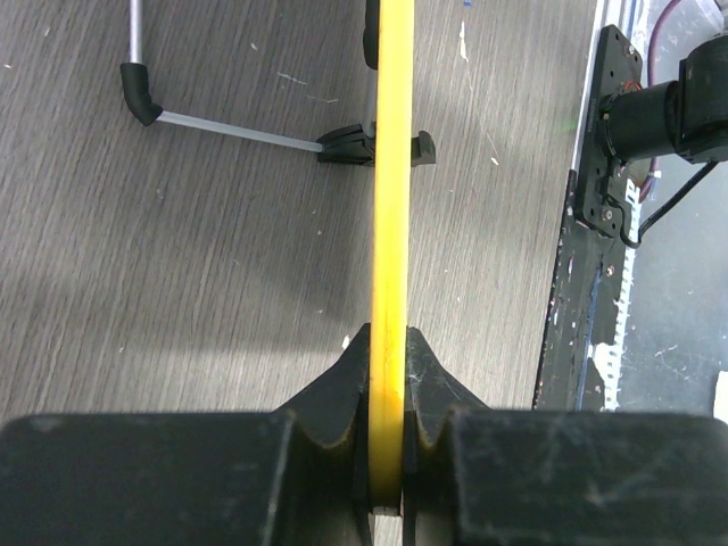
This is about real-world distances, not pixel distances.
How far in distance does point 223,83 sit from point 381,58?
0.636 feet

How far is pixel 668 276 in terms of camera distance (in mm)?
541

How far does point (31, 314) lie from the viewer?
20.6 centimetres

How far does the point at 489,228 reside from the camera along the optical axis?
1.206ft

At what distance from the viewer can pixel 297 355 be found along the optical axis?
0.27m

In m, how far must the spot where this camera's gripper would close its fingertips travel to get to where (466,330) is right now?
0.22

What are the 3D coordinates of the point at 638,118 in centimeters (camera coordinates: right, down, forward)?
(24.0, -13.4, 41.2)

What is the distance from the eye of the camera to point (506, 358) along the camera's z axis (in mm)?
378

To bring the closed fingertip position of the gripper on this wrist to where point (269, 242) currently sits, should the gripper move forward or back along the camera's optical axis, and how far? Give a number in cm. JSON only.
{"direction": "forward", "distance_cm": 11.6}

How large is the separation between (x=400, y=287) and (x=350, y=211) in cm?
21.8

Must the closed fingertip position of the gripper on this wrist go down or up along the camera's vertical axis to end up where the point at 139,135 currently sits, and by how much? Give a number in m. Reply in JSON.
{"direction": "up", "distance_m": 0.081}

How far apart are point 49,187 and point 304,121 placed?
0.13 metres

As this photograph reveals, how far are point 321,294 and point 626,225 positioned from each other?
348 millimetres

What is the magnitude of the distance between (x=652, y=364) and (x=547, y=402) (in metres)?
0.19

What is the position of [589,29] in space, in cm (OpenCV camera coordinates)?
(21.5, -23.2, 45.2)

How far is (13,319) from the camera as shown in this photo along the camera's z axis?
0.663ft

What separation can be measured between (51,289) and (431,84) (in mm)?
253

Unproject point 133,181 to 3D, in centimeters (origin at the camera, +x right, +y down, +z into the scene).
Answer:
(-10.3, -4.1, 22.7)

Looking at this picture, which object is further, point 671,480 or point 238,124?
point 238,124

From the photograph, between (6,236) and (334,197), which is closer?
(6,236)

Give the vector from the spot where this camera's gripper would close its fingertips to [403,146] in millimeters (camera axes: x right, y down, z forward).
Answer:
(-1, -40, -68)

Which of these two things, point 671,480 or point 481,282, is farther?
point 481,282

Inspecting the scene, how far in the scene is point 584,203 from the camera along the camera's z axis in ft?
1.39

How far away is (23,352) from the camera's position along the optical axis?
204 millimetres

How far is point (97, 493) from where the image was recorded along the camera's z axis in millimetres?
32

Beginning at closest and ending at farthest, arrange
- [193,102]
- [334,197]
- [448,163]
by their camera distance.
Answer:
[193,102], [334,197], [448,163]

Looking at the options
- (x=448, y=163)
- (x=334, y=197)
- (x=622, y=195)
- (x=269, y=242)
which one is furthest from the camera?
(x=622, y=195)
